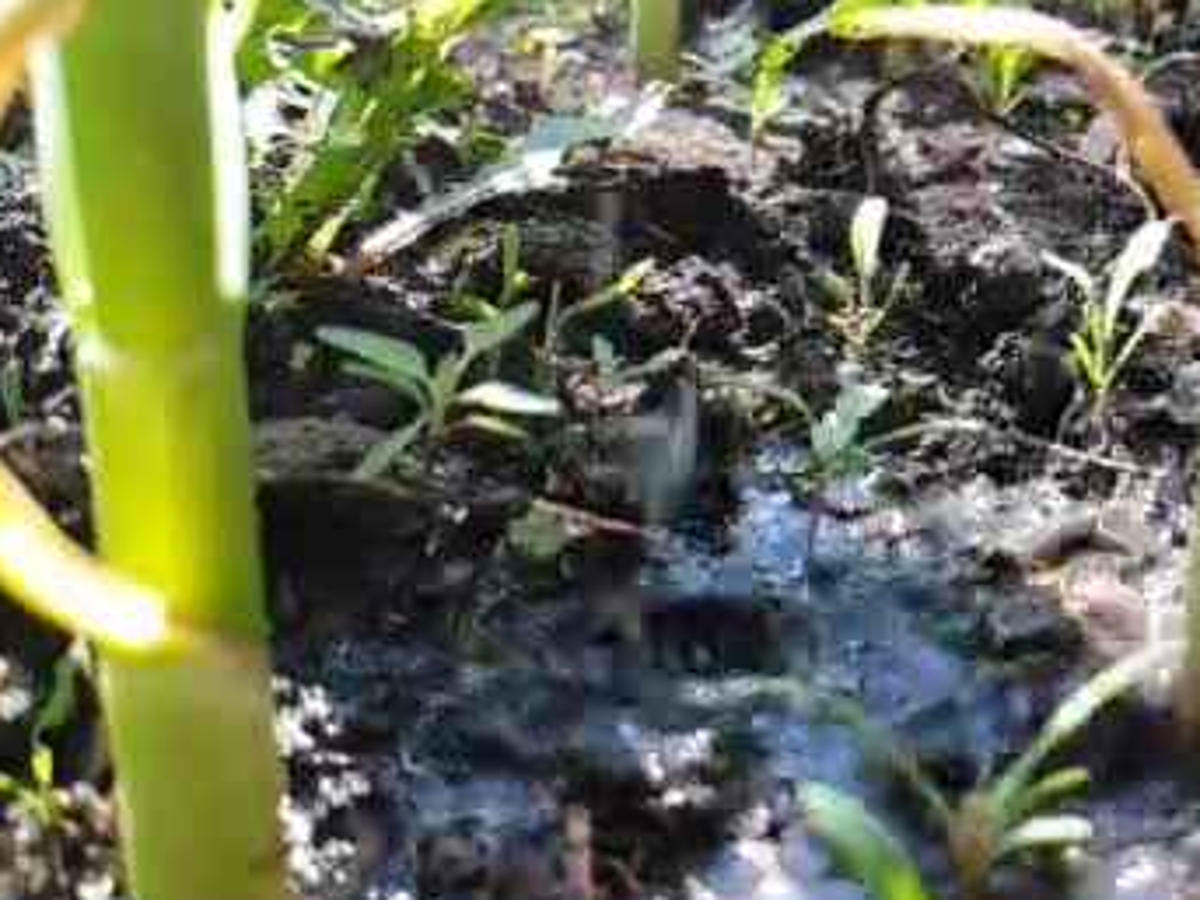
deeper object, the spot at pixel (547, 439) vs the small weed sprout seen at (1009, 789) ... The spot at pixel (547, 439)
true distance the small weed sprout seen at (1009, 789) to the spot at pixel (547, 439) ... 97 mm
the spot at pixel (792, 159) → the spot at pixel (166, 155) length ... 236 mm
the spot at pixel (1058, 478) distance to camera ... 432 mm
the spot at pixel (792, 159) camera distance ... 522 mm
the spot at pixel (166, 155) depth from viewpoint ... 289 mm
